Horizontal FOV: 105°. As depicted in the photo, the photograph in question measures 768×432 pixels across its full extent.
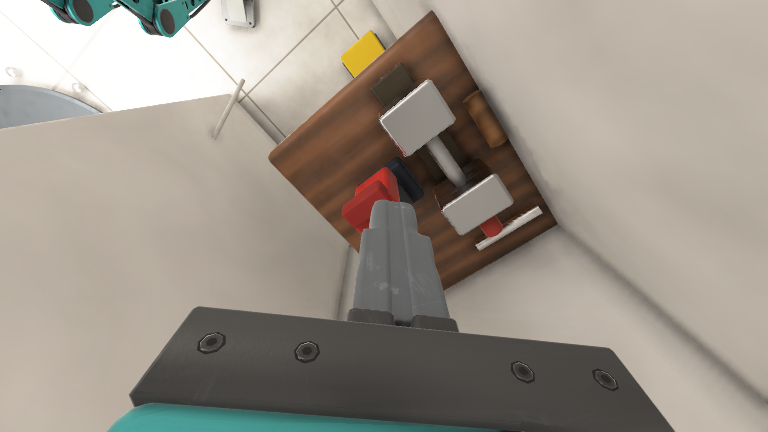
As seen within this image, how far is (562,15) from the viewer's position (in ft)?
0.69

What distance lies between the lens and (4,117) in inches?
49.65

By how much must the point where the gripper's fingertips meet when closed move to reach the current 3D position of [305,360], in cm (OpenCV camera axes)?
(-1.8, 2.2, -9.8)

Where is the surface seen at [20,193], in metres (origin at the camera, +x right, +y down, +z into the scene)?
(-0.564, -0.035, 0.465)

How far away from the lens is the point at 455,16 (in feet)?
1.34

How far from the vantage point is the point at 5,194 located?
1.473ft

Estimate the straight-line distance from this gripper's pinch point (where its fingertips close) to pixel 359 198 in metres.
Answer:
0.25

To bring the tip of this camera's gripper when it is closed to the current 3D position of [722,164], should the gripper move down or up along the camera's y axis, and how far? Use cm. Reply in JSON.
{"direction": "up", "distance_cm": 3.4}

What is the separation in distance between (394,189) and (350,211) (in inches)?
3.23

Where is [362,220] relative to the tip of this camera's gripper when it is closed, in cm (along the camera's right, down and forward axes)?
(-3.2, 0.1, 25.3)

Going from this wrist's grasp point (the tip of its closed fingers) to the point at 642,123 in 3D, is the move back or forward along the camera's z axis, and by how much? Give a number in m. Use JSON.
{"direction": "forward", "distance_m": 0.053}

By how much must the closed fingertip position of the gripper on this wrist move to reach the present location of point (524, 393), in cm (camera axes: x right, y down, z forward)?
(2.3, 2.9, -9.7)

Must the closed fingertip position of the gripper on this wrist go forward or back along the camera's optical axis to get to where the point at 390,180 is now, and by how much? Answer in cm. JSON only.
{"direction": "forward", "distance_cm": 30.7}

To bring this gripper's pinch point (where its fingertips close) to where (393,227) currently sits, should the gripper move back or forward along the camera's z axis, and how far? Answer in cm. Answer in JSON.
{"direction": "back", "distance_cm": 2.9}

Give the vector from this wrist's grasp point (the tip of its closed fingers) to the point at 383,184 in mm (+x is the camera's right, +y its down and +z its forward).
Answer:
(-4, -48, 258)

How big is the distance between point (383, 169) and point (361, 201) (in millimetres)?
127

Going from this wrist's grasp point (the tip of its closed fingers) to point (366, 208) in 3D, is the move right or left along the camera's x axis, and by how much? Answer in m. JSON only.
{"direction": "left", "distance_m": 0.026}

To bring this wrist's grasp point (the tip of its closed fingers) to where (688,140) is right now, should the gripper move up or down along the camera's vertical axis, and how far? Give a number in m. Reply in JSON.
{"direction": "up", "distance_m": 0.050}

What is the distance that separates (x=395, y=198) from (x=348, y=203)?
65 mm

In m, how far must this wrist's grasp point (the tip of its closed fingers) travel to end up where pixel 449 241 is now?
0.55
